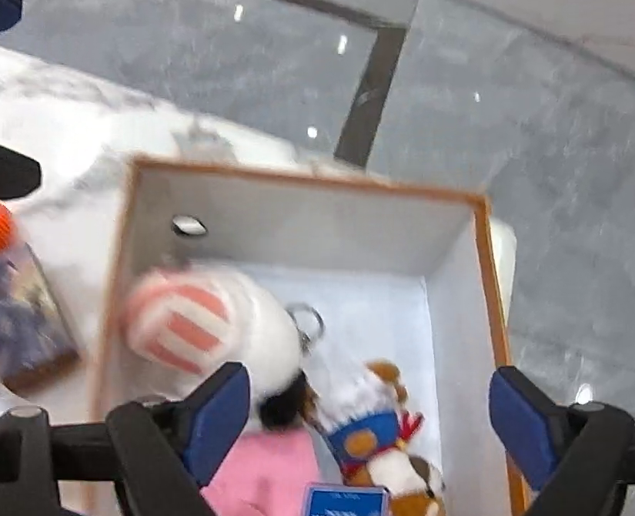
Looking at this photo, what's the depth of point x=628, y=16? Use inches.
43.5in
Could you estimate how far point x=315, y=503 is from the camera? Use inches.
10.6in
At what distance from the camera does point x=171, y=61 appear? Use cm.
98.7cm
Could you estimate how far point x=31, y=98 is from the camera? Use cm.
43.2cm
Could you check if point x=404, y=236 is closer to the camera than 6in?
no
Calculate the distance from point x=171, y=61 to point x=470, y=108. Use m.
0.566m
